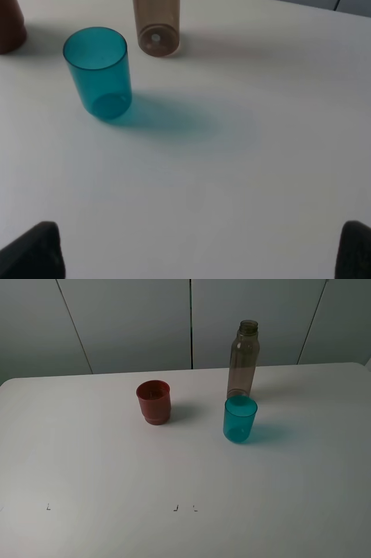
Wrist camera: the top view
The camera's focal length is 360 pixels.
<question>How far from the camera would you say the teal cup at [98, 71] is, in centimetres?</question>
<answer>About 38.1 cm.</answer>
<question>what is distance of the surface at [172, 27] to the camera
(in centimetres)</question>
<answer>The depth is 49.3 cm.</answer>
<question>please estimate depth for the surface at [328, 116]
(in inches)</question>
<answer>That's 18.8 in.</answer>
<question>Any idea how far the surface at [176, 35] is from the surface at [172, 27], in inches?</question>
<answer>Approximately 0.7 in.</answer>
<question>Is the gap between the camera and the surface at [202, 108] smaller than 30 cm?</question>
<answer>No.</answer>
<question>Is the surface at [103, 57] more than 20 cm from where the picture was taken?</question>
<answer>Yes.</answer>
